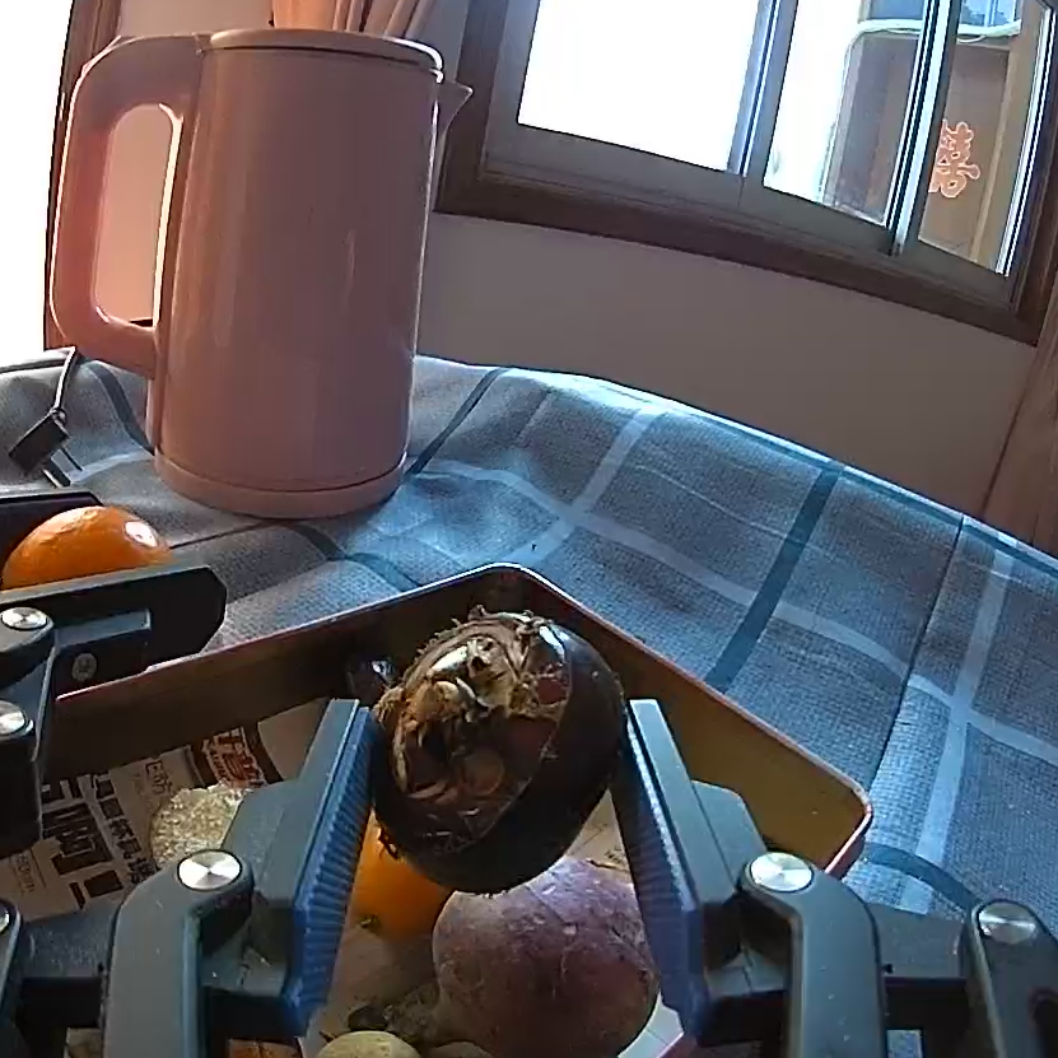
Query: If you moved straight from the lens to each object at the same pace, which trip, to the dark round fruit @ x=502, y=731 or the pink electric kettle @ x=275, y=357, would be slower? Answer in JSON.
Result: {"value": "the pink electric kettle"}
Query: If this photo were mirrored horizontally, would the pink electric kettle @ x=275, y=357 appear to the right or left of the dark round fruit @ x=502, y=731? Answer in JSON.
Result: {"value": "right"}
Query: If you cut out the dark round fruit @ x=502, y=731 and the pink electric kettle @ x=275, y=357 and pasted them in a row keeping their left-to-right order, which would be leftmost, the pink electric kettle @ x=275, y=357 or the dark round fruit @ x=502, y=731? Answer in JSON.
Result: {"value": "the pink electric kettle"}
Query: A gripper starting at the camera moves straight at a fixed speed. Which of the pink electric kettle @ x=275, y=357 or the dark round fruit @ x=502, y=731 takes less time to reach? Answer in JSON.
Result: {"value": "the dark round fruit"}
Query: Holding which one near the lens would let the robot see less of the scene, the pink electric kettle @ x=275, y=357 or the dark round fruit @ x=502, y=731? Answer in JSON.
Result: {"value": "the pink electric kettle"}
Query: If a lid made to fit the dark round fruit @ x=502, y=731 were put over the pink electric kettle @ x=275, y=357, would it be too small? Answer in JSON.
Result: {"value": "yes"}
